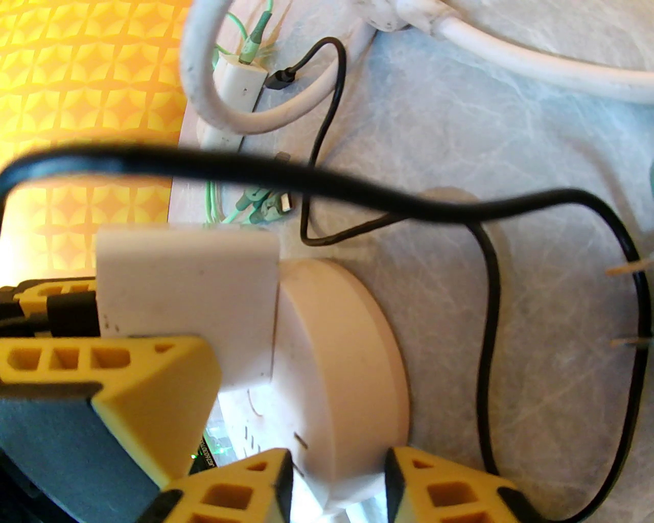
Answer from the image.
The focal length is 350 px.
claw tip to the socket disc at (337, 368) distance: 26 millimeters
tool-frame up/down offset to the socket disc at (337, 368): 25 millimeters up
